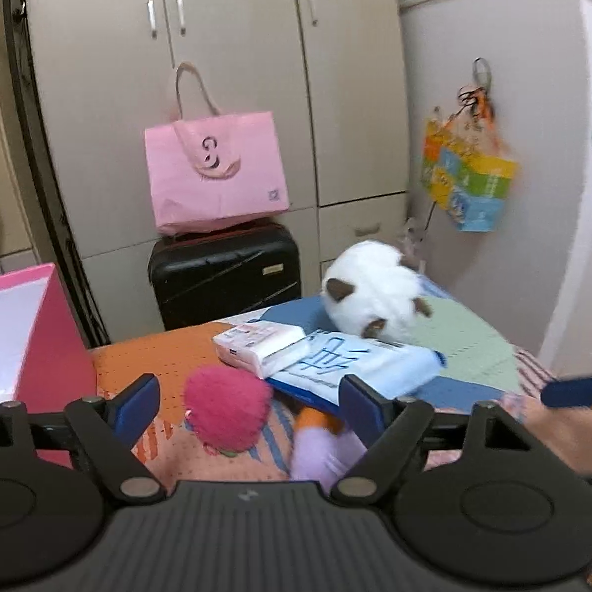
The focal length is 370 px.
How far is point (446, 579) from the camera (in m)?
0.04
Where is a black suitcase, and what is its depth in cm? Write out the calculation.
Position in the image: (204, 277)
Opposite edges: (152, 286), (298, 259)
Size in pixels = sqrt((298 - 152)^2 + (286 - 259)^2) = 148 px
True size: about 33.9 cm
Distance = focal length * true size / size in pixels = 370 * 33.9 / 148 = 84.8 cm
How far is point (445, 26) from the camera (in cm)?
69.7
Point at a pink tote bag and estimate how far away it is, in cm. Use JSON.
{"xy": [215, 172], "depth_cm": 81.5}
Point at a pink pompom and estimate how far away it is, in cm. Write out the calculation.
Position in the image: (226, 400)
Opposite edges: (184, 399), (267, 418)
Size in pixels = sqrt((267 - 184)^2 + (418 - 399)^2) = 85 px
True size: about 5.5 cm
Distance = focal length * true size / size in pixels = 370 * 5.5 / 85 = 23.9 cm
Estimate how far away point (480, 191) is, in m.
0.68
